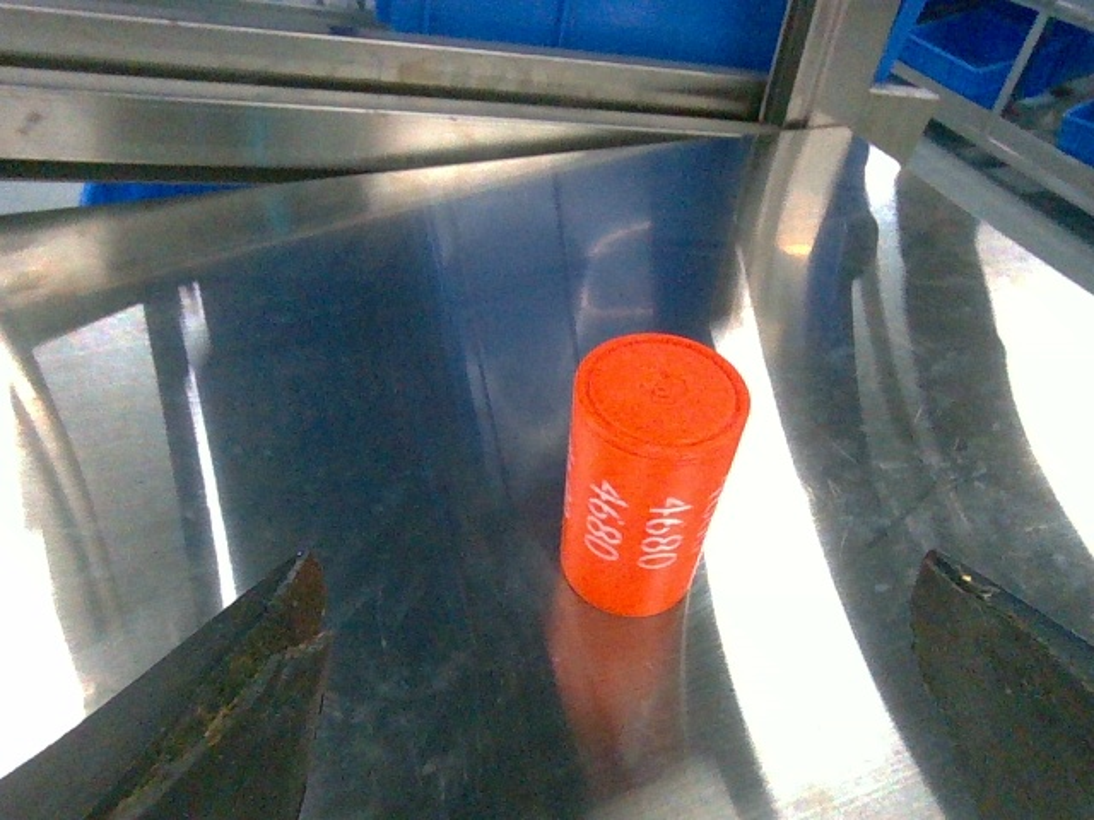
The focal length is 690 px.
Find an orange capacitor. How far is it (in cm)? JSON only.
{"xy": [658, 402], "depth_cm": 19.5}
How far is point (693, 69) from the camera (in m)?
0.54
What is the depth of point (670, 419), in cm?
19.0
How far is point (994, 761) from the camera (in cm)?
8.3
